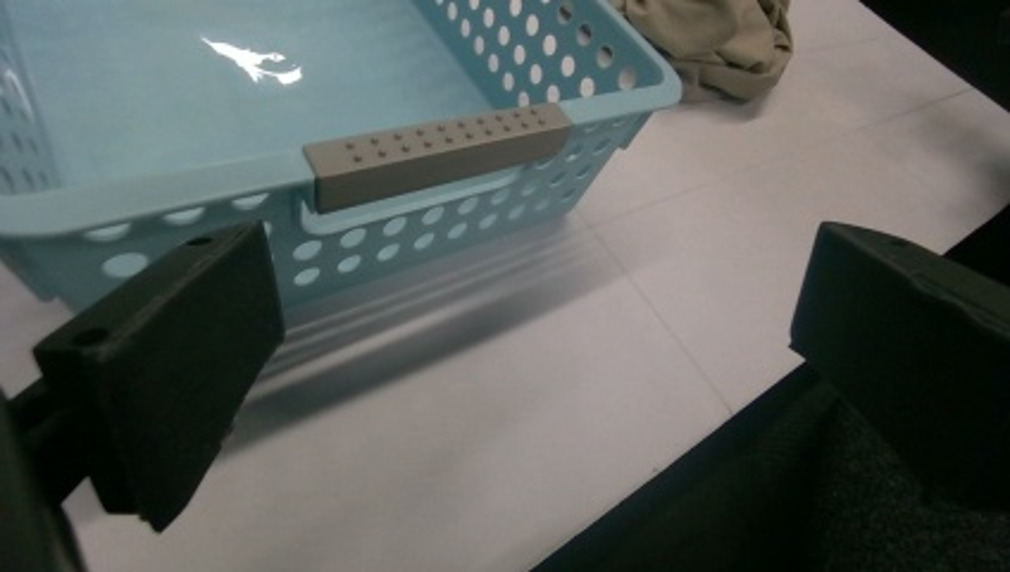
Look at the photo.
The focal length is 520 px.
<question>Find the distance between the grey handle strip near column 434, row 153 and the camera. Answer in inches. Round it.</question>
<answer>approximately 5 inches</answer>
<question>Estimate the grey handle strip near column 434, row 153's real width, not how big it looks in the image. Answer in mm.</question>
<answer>approximately 16 millimeters</answer>
